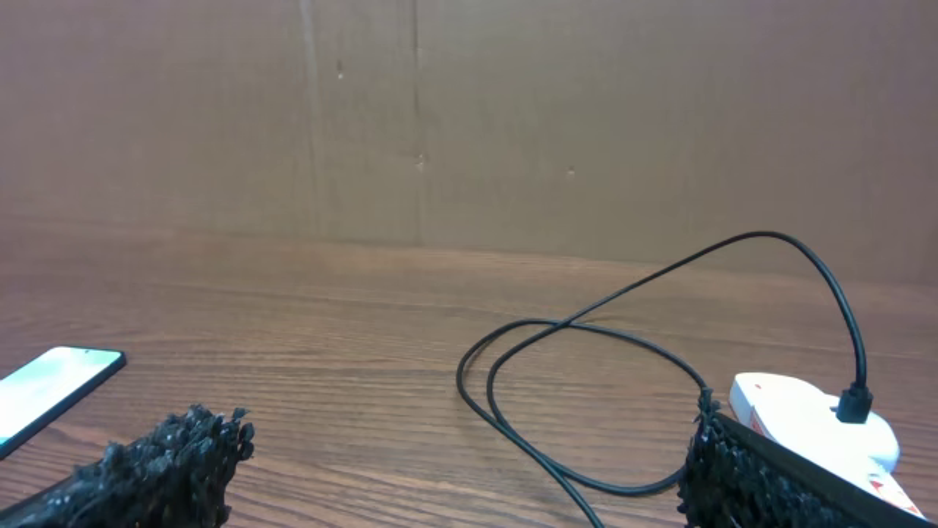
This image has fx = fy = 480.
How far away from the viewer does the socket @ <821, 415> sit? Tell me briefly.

Roughly 11.0 in.

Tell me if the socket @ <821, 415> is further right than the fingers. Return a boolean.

True

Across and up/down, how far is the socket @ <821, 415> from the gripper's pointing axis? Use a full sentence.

Move the gripper 8.3 in to the right and 5.0 in down.

